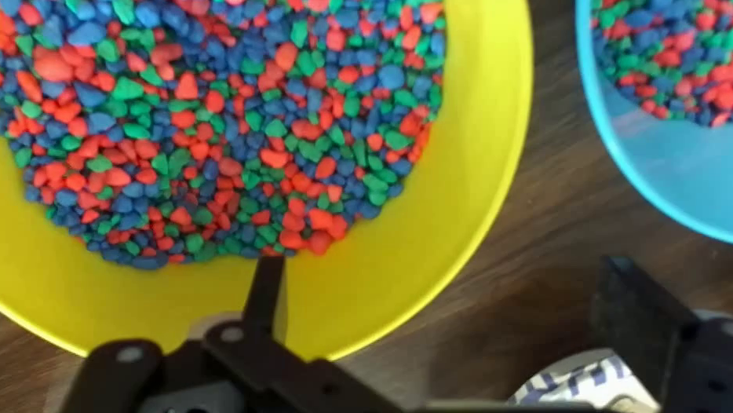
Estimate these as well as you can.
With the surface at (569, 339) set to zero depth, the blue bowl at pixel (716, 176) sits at -3.0 in.
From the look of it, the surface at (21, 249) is 7.1 in from the camera.
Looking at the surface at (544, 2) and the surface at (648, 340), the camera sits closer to the surface at (648, 340).
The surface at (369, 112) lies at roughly 8.2 in from the camera.
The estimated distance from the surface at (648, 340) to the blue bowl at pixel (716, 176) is 4.0 in.
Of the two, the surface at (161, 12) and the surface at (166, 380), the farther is the surface at (161, 12).
